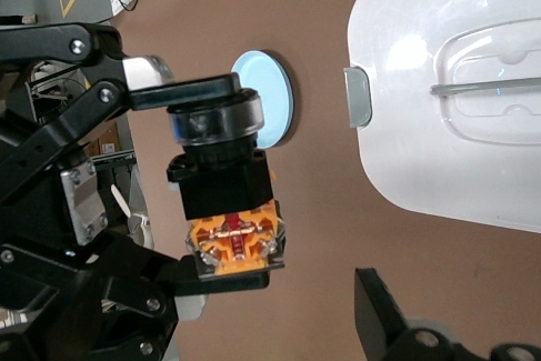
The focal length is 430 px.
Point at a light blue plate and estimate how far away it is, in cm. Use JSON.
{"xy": [259, 70], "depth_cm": 79.8}
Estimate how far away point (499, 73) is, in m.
0.346
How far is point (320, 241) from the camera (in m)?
0.753
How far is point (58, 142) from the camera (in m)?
0.154
